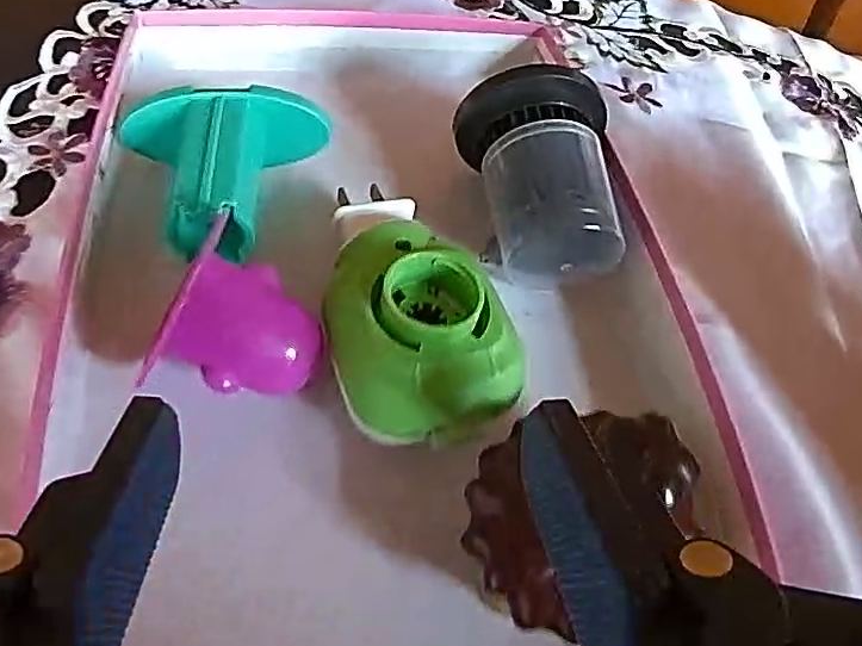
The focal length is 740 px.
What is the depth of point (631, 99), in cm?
33.6
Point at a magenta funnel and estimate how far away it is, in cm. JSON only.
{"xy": [230, 320], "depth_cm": 19.0}
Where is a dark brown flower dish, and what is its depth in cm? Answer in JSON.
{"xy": [502, 534], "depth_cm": 15.4}
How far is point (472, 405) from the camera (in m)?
0.18
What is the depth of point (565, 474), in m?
0.09
